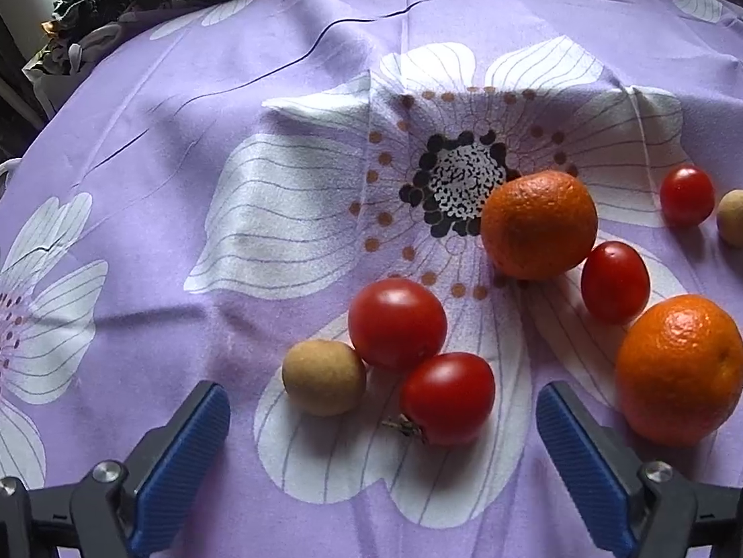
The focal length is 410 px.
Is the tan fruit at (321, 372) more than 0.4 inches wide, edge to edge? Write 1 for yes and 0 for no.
1
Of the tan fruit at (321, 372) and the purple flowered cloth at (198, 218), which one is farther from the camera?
the purple flowered cloth
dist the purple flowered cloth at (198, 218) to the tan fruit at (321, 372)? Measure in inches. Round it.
4 inches
